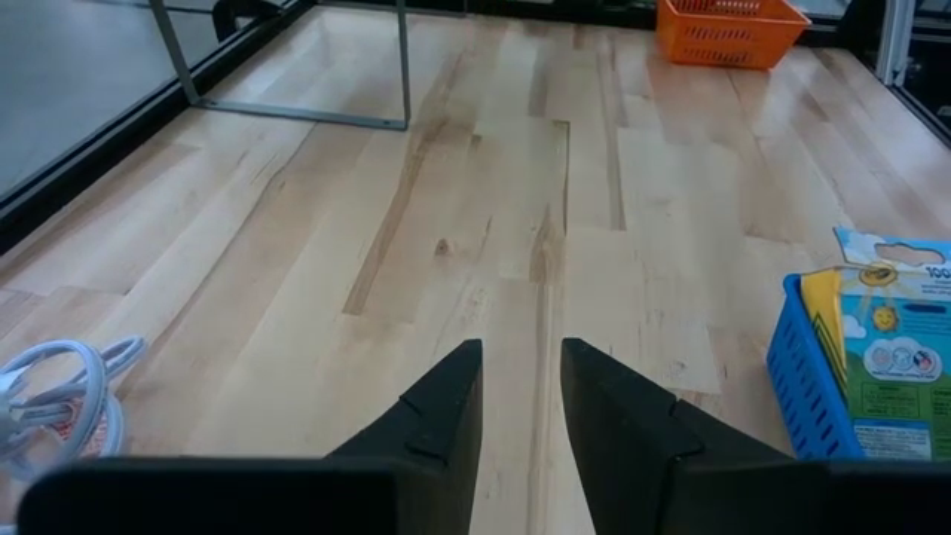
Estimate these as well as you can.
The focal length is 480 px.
1. Must the end effector translate rightward to align with the blue tray at (823, 439)?
Yes.
2. Quick check: fingertips to the blue tray at (823, 439), along the approach axis, how far? Round it. Don't use digits.
Seven centimetres.
3. In the wrist camera, up or down from the end effector centerline, how far is the blue tray at (823, 439)? Round it. Don't use digits.
Eight centimetres down.
